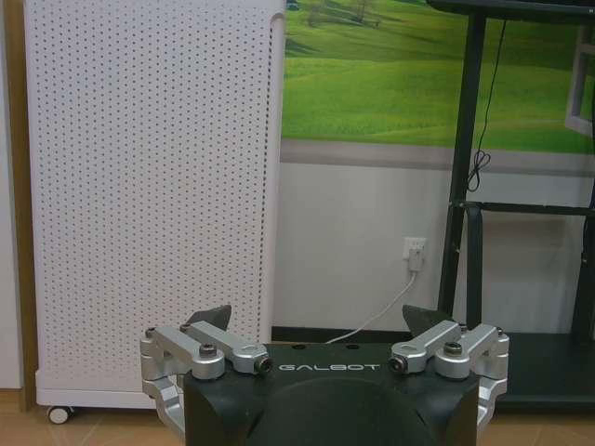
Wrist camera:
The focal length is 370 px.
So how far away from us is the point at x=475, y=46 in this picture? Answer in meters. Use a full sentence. Looking through the camera, the point at x=475, y=46 is about 1.16m away.
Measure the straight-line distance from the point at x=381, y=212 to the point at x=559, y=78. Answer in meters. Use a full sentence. The actual distance between the point at x=381, y=212 and the point at x=559, y=78 is close to 0.80m.
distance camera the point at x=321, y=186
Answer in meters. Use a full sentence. The depth at the point at x=321, y=186 is 1.36m.
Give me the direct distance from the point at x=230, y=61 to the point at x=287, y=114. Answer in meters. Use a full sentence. distance from the point at x=230, y=61 to the point at x=287, y=114 is roughly 0.50m
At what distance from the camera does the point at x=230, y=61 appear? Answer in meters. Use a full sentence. As far as I can tell, the point at x=230, y=61 is 0.80m from the camera.
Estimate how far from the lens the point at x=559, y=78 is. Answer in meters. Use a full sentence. The point at x=559, y=78 has a depth from the camera of 1.32m.
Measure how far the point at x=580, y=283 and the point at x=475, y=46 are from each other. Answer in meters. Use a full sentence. As the crow flies, the point at x=580, y=283 to the point at x=475, y=46 is 0.92m.
